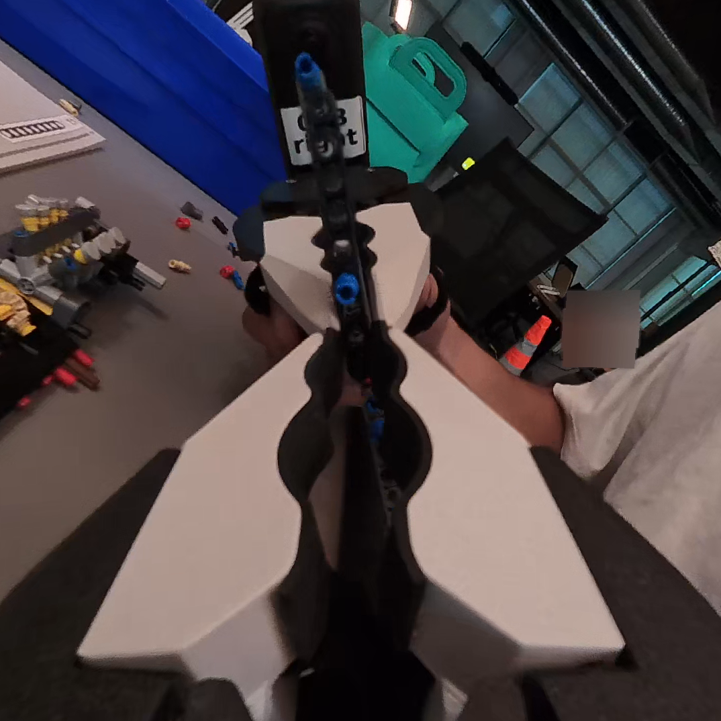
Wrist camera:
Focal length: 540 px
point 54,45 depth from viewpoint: 0.431 m
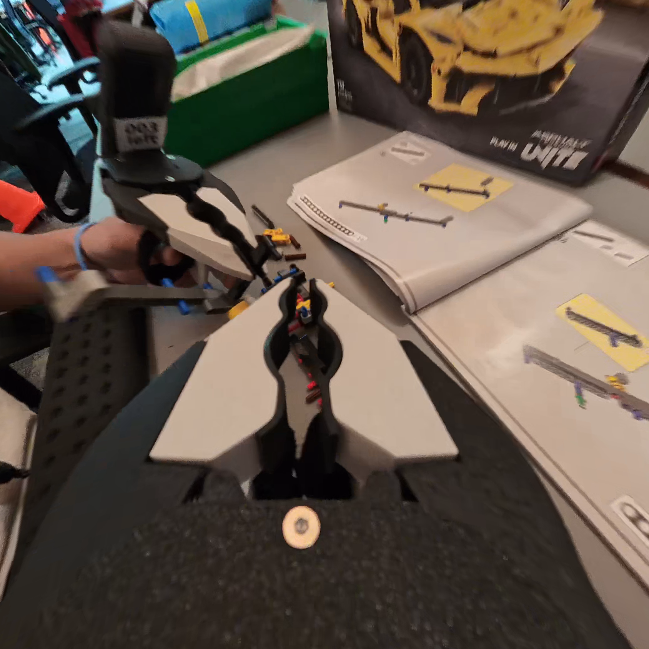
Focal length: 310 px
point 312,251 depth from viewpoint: 0.343 m
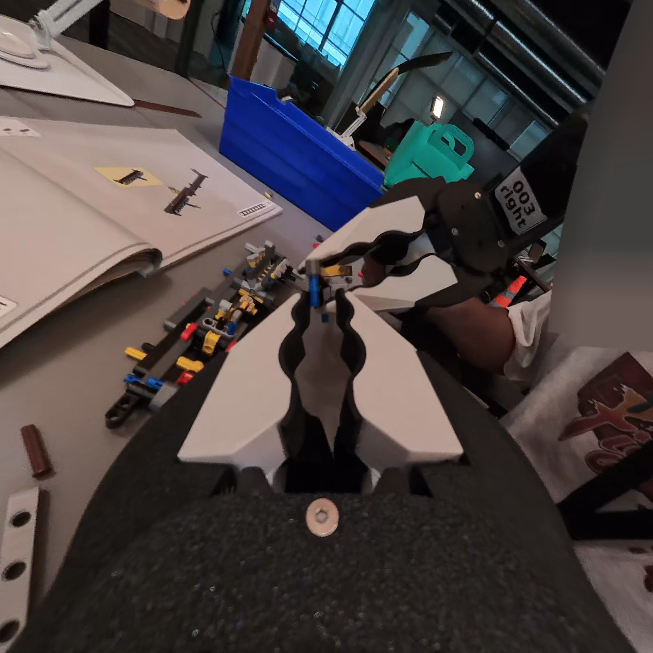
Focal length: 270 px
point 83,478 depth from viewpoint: 0.125 m
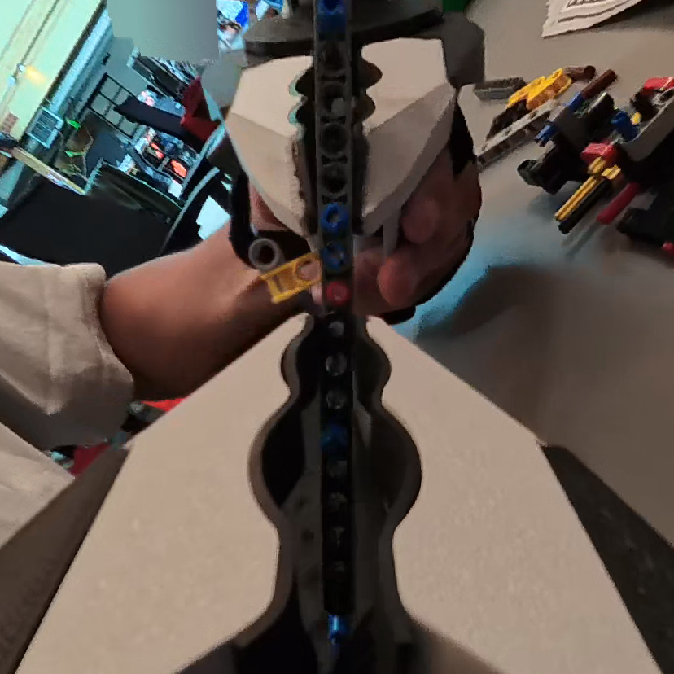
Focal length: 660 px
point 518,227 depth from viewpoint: 0.292 m
